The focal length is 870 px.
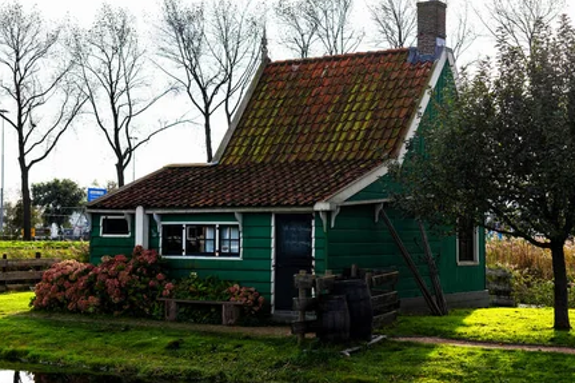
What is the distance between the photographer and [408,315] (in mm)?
20406

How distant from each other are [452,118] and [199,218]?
6.63 m

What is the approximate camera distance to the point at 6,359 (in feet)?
57.0

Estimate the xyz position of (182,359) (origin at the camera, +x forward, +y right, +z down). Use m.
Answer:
(16.07, -1.95, 3.11)

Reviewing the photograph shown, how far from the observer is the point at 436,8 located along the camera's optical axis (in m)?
23.5

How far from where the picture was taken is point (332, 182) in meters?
19.5

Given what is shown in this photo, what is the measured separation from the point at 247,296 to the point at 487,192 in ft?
18.7

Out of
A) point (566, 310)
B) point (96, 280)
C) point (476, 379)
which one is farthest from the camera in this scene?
point (96, 280)

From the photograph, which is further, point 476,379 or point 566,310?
point 566,310

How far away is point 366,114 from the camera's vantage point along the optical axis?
2223 cm

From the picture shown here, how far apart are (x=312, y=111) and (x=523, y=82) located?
7.70m

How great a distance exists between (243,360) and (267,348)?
0.67 metres

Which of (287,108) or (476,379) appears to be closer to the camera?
(476,379)

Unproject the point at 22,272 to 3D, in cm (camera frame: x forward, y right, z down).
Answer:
(2908, -892, 273)

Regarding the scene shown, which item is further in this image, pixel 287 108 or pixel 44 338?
pixel 287 108

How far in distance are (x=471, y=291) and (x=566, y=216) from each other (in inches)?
309

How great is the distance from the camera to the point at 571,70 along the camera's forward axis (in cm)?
1634

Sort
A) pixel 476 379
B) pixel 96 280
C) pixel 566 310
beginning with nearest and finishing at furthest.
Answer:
pixel 476 379, pixel 566 310, pixel 96 280

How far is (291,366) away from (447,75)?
1092cm

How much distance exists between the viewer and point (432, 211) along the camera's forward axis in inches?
719

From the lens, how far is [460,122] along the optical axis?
16967mm

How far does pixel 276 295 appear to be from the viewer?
63.8 feet

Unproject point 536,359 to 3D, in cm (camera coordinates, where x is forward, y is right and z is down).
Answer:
(1449, 412, 278)
